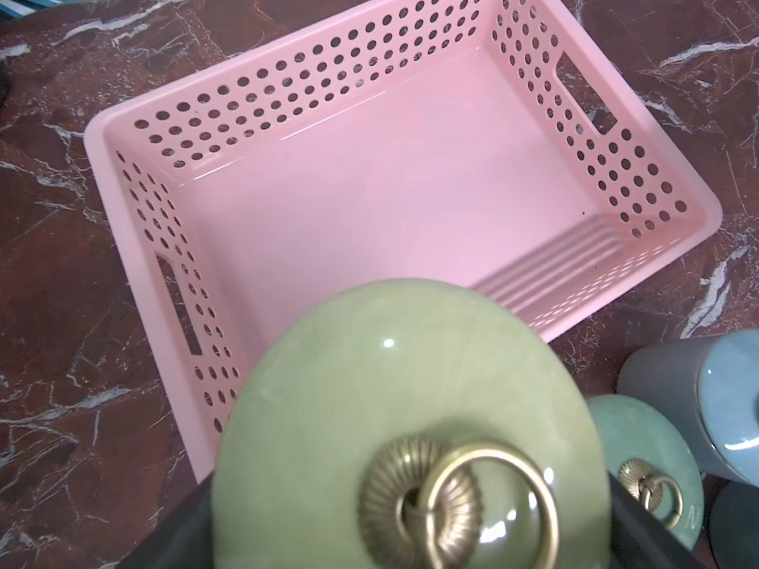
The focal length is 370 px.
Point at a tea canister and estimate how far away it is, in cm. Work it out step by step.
Position in the image: (394, 364)
Edges: (223, 434), (597, 434)
Size in the image = 597 - 223 = 374 px
Real size ≈ 7.5 cm
Depth = focal length · real size / size in the image = 370 · 7.5 / 374 = 7.4 cm
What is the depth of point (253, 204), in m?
0.311
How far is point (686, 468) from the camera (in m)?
0.190
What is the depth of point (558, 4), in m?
0.280
